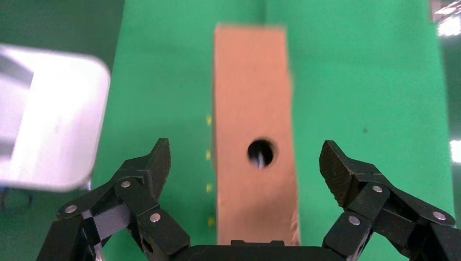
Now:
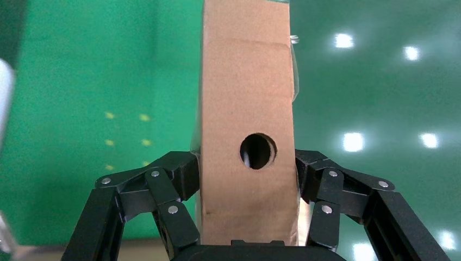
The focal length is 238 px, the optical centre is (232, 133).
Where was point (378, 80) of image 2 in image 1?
out of view
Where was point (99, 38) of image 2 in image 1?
[194, 25]
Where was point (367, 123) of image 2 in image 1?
out of view
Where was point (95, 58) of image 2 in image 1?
[190, 50]
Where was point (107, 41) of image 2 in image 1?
[204, 28]
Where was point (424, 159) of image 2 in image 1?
out of view
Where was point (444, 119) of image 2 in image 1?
out of view
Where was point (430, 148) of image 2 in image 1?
out of view
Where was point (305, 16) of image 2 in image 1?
out of view
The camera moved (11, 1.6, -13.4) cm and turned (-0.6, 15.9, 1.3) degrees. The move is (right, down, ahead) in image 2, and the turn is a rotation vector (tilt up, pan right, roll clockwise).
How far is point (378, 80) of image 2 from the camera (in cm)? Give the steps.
In image 1: out of view, so can't triangulate
Depth ≈ 69.5 cm
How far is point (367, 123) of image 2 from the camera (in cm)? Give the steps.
In image 1: out of view, so can't triangulate
Depth ≈ 66.8 cm
